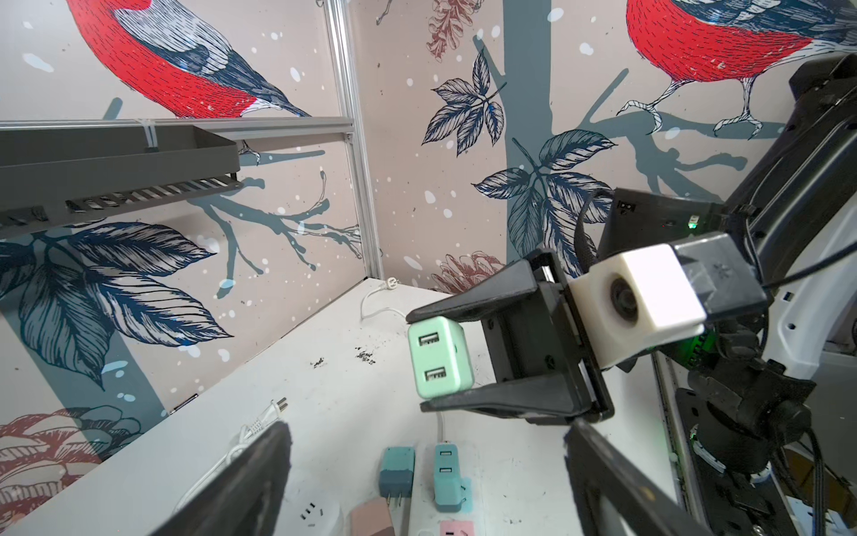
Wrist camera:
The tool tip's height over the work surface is 301 millimetres.
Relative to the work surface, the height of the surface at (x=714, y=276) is 329 millimetres.
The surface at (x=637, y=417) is 0 millimetres above the work surface.
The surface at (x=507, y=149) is 332 millimetres above the work surface.
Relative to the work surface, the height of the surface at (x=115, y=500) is 0 millimetres.
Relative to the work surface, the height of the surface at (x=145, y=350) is 101 millimetres.
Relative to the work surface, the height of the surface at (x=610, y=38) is 489 millimetres.
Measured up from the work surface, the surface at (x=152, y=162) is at 372 millimetres.
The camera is 383 millimetres above the work surface.
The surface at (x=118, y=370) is 92 millimetres above the work surface.
